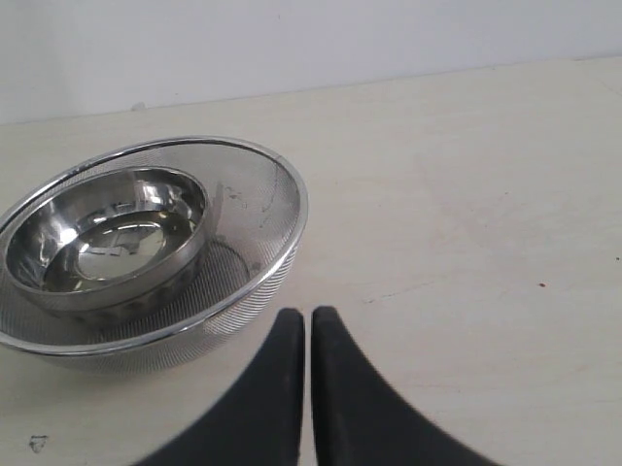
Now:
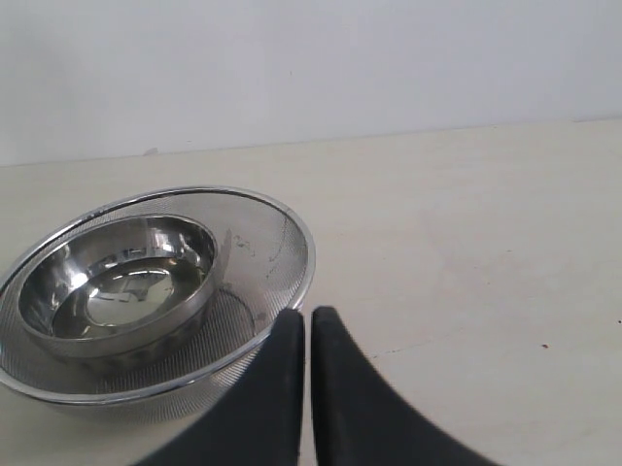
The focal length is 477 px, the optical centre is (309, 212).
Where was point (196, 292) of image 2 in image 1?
[187, 242]
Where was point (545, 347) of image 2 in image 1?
[542, 286]
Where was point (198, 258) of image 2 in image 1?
[189, 211]
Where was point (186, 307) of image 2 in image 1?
[177, 257]
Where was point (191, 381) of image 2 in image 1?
[185, 328]
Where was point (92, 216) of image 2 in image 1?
[78, 170]
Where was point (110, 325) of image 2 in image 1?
[101, 279]
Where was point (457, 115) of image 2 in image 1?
[453, 57]
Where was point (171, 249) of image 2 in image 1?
[160, 201]
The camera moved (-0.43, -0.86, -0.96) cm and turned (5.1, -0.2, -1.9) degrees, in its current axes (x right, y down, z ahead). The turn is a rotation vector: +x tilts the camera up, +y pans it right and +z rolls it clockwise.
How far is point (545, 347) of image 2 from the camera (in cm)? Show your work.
Same point in image 1: (542, 286)
Lens distortion: small
Corrected for the turn = (542, 286) rotated by (-5.1, 0.2, 1.9) degrees = (545, 338)
Disparity in y = 338 - 347 = -9 px, too small to triangulate
Depth ≈ 34.9 cm
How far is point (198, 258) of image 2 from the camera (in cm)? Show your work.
Same point in image 1: (189, 211)
Lens distortion: small
Corrected for the turn = (189, 211) rotated by (-5.1, 0.2, 1.9) degrees = (190, 250)
Disparity in x = 190 - 198 = -8 px, too small to triangulate
Depth ≈ 37.7 cm
